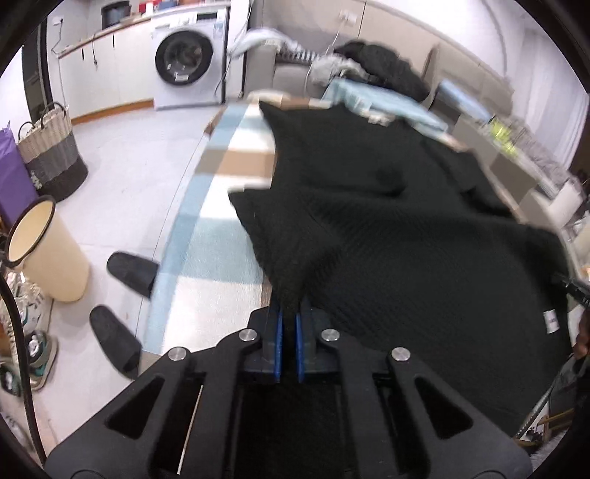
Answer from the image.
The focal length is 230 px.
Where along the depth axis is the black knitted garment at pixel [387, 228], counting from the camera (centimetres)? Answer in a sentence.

The z-distance from the camera to the black knitted garment at pixel [387, 228] is 21.4cm.

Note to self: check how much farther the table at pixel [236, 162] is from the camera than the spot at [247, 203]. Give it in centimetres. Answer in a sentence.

The additional distance from the camera to the table at pixel [236, 162], beyond the spot at [247, 203], is 10.5cm.

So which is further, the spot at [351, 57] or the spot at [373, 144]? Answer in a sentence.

Of the two, the spot at [351, 57] and the spot at [373, 144], the farther is the spot at [351, 57].

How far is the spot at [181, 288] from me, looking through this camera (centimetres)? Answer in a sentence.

From the viewpoint of this photo, the spot at [181, 288] is 16.8cm away.

